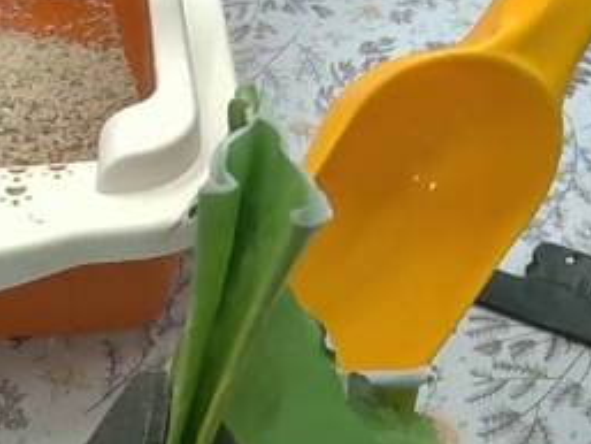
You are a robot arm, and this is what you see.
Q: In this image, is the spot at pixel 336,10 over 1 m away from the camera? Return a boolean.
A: False
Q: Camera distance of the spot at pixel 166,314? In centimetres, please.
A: 45
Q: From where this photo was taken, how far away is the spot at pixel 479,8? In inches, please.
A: 27
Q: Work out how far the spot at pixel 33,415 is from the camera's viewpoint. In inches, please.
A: 16
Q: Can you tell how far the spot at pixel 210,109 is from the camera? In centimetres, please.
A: 37
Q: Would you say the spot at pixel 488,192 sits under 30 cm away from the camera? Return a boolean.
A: True
